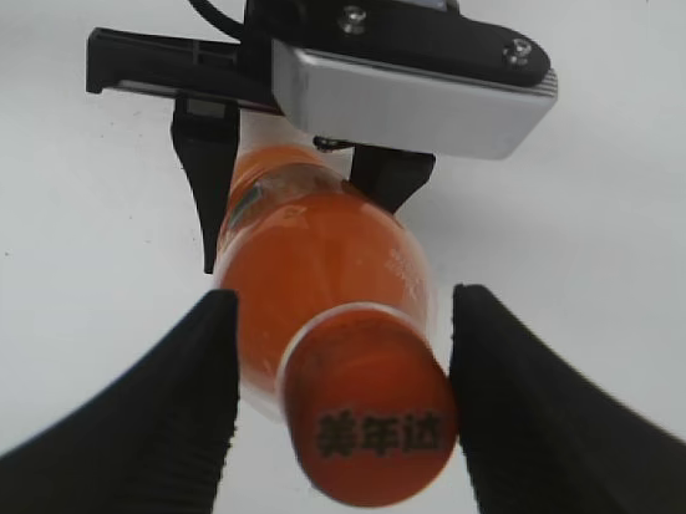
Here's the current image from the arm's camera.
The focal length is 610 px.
In this image, is the cap located at (367,423) less than 0.4 inches from the tips of the fingers?
No
